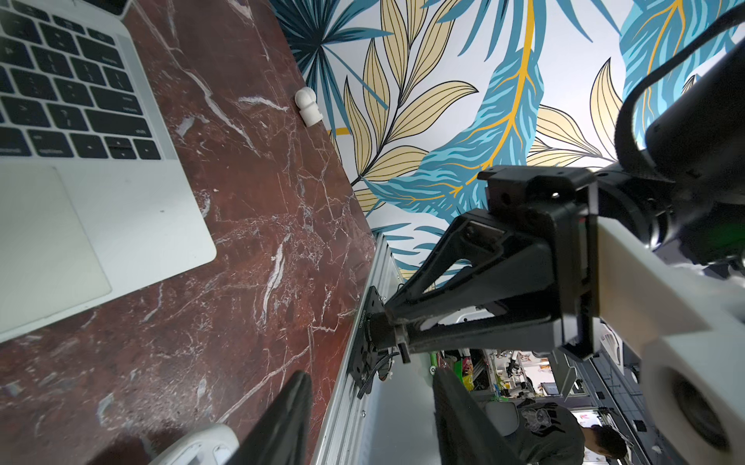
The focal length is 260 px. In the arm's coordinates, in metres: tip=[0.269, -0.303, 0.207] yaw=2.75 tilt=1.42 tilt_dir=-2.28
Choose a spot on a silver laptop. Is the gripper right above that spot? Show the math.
Silver laptop: at (102, 223)
Spot straight below the gripper: (86, 423)
Error right in the picture ~ -0.061 m (measured parallel to the ground, though from here the point appears right of the landing spot)
Error up in the picture ~ 0.100 m
Picture right, in the arm's axes = (cos(yaw), sin(yaw)) = (cos(2.75), sin(2.75)) = (-0.924, 0.382)
Picture up, in the arm's axes = (-sin(yaw), cos(yaw)) = (-0.382, -0.924)
Move = error right * picture right + error up * picture up = -0.061 * (-0.924, 0.382) + 0.100 * (-0.382, -0.924) = (0.018, -0.116) m
Goal = tip + move = (0.269, -0.303) + (0.018, -0.116) = (0.287, -0.419) m
Length of the move = sqrt(0.018**2 + (-0.116)**2) = 0.117 m
Lined up (within 0.02 m)? 0.117 >= 0.02, so no
